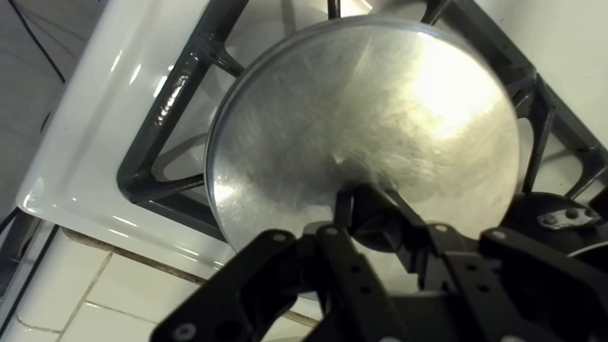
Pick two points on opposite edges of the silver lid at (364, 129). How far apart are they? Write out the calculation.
True span: about 14.2 cm
Edges: (209, 138), (515, 121)
Span in the image = sqrt((515 - 209)^2 + (138 - 121)^2) = 306 px
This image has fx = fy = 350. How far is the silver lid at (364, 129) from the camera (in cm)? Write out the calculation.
Distance = focal length * true span / span in the image = 350 * 14.2 / 306 = 16.2 cm
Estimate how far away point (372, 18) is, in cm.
14.4
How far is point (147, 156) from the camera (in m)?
0.252
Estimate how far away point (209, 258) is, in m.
0.306
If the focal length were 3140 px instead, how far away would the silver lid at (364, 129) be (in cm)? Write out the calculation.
Distance = focal length * true span / span in the image = 3140 * 14.2 / 306 = 145.7 cm
